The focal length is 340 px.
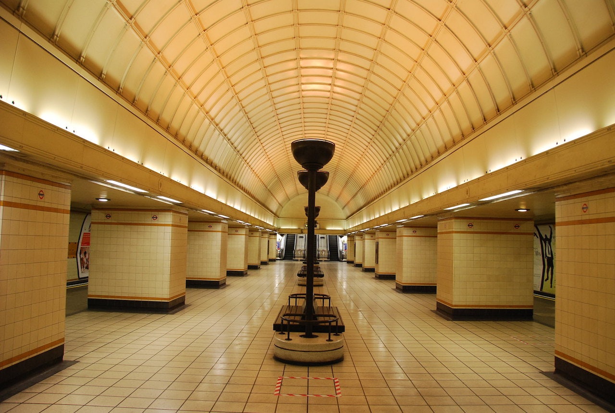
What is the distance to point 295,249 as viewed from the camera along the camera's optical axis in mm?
48625

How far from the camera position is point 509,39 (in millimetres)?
7793

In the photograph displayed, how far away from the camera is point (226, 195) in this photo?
1806cm

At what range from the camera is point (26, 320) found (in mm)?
5766

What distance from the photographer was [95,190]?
8320 mm

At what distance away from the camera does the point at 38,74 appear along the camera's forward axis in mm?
5613

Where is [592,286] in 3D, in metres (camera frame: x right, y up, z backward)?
(4.88, -1.37, -5.88)

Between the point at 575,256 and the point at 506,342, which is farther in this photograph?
the point at 506,342

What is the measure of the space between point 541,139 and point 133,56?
369 inches

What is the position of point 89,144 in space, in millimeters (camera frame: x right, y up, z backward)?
(-3972, 1130, -6262)

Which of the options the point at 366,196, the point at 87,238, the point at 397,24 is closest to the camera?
the point at 397,24

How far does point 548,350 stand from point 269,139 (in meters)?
17.5

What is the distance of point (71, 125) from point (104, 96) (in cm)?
125

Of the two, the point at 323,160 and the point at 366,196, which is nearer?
the point at 323,160

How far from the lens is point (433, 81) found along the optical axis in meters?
11.3

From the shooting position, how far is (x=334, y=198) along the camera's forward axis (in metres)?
46.2

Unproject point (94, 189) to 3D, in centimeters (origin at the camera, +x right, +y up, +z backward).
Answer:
(-504, 40, -815)

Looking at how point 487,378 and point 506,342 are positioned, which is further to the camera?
point 506,342

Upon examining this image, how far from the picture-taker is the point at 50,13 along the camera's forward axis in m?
6.04

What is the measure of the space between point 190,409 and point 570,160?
6.89m

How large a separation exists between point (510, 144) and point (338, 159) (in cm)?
2090

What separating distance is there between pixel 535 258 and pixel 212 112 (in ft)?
53.6

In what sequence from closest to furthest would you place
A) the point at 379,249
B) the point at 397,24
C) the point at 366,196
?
the point at 397,24 → the point at 379,249 → the point at 366,196
